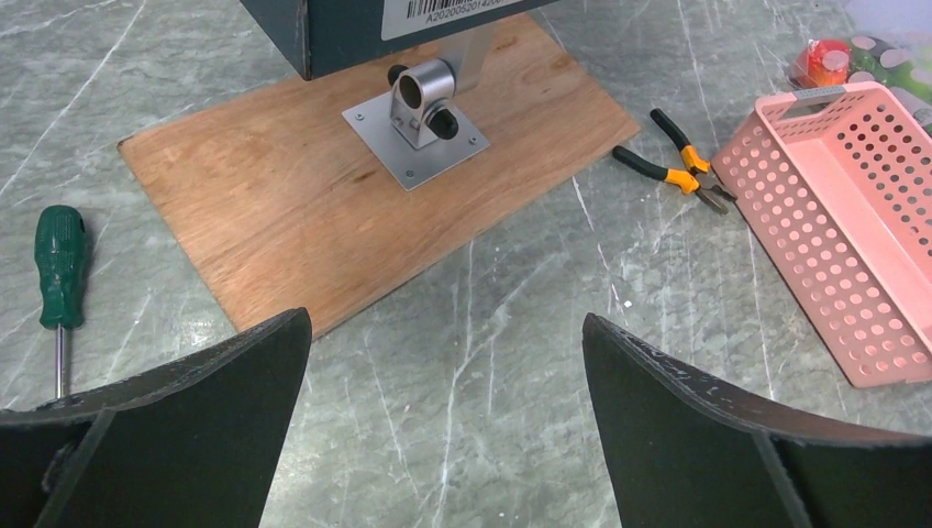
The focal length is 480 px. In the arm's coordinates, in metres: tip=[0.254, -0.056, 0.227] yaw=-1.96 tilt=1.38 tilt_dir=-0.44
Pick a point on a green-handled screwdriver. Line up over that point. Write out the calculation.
Green-handled screwdriver: pixel (59, 230)
Going straight down, the gripper lands at: (387, 431)
Error right in the picture ≈ -0.236 m
Error up in the picture ≈ 0.116 m
Picture right, in the arm's axes = (cos(yaw), sin(yaw)) = (cos(-1.96), sin(-1.96)) = (-0.379, -0.925)
Picture up, in the arm's axes = (-sin(yaw), cos(yaw)) = (0.925, -0.379)
Move = error right × picture right + error up × picture up = -0.236 × (-0.379, -0.925) + 0.116 × (0.925, -0.379) = (0.197, 0.174) m
Target = tip + move = (0.254, -0.056) + (0.197, 0.174) = (0.451, 0.118) m
Length of the move = √(0.197² + 0.174²) = 0.263 m
Already lined up (within 0.02 m)? 0.263 ≥ 0.02, so no
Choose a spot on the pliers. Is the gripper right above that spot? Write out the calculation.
Pliers: pixel (697, 180)
Going straight down, the gripper lands at: (387, 431)
Error right in the picture ≈ 0.302 m
Error up in the picture ≈ 0.262 m
Picture right, in the arm's axes = (cos(yaw), sin(yaw)) = (cos(-1.96), sin(-1.96)) = (-0.379, -0.925)
Picture up, in the arm's axes = (-sin(yaw), cos(yaw)) = (0.925, -0.379)
Move = error right × picture right + error up × picture up = 0.302 × (-0.379, -0.925) + 0.262 × (0.925, -0.379) = (0.128, -0.379) m
Target = tip + move = (0.254, -0.056) + (0.128, -0.379) = (0.382, -0.435) m
Length of the move = √(0.128² + (-0.379)²) = 0.400 m
Lined up (within 0.02 m)? 0.400 ≥ 0.02, so no
